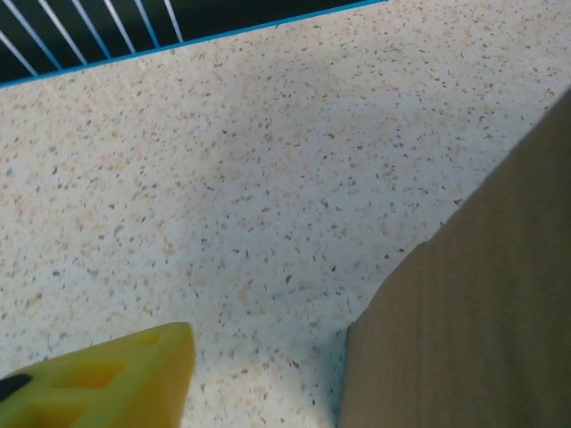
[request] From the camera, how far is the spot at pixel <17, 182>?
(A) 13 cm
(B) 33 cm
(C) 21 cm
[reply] C
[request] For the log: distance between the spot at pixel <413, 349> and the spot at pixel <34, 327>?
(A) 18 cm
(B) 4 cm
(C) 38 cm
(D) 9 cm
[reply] A
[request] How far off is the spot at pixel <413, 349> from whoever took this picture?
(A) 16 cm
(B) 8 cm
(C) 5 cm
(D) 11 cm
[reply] B
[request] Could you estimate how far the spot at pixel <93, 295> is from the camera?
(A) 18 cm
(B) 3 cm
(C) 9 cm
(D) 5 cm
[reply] A
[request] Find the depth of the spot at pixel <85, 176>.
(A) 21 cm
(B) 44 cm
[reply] A
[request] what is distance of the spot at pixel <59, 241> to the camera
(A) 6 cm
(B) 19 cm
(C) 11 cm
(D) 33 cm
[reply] B
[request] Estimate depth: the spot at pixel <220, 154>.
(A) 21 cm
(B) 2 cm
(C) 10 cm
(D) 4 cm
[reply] A
